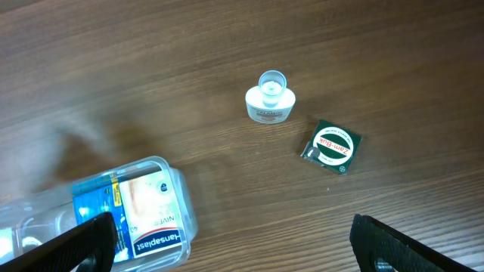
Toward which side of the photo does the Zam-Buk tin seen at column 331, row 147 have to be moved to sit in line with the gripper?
left
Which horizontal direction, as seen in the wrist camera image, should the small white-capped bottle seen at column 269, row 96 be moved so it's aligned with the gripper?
left
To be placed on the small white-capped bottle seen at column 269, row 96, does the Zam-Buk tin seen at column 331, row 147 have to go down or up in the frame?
up
